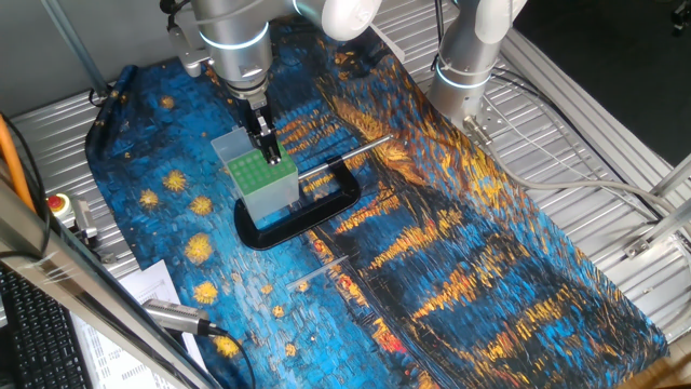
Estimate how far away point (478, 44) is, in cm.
100.1
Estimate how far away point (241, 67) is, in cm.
74.4
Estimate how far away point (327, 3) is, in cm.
63.9
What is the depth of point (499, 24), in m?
0.96
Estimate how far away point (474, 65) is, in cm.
105.0
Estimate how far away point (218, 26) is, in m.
0.67
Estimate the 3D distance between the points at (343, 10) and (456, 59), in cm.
48.1
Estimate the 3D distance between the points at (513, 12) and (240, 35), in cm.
54.8
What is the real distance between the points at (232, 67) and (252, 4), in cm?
11.1
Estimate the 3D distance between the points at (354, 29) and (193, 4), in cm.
21.7
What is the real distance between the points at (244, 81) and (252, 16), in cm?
11.7
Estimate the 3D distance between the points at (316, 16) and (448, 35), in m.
0.47
